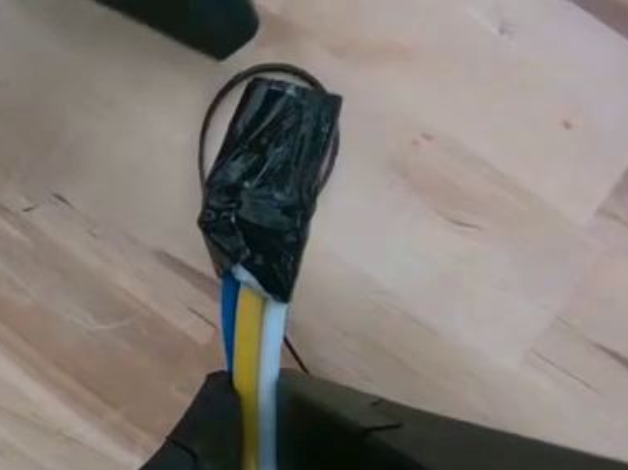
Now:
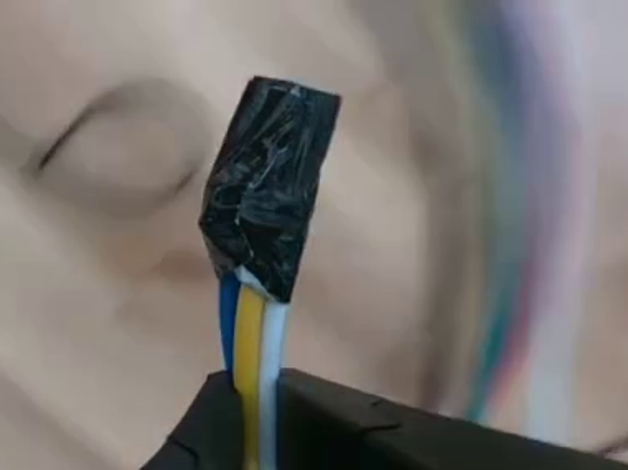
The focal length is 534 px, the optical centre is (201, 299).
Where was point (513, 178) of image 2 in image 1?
out of view
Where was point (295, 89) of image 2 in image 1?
moved
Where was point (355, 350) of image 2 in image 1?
out of view
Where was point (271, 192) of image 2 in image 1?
moved
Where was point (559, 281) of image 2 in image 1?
out of view
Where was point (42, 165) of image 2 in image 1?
out of view
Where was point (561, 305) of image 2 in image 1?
out of view
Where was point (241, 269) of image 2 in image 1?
on the gripper
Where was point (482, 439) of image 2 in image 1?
on the gripper
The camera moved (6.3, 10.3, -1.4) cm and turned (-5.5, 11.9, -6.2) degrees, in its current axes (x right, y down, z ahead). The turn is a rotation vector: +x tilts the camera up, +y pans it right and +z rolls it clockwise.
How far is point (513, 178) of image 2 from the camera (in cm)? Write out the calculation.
Match in image 1: out of view, so can't triangulate
Depth by eye ≈ 20.2 cm
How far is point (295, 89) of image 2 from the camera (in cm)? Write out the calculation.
Match in image 1: it moved, so can't triangulate
Depth by eye ≈ 8.8 cm
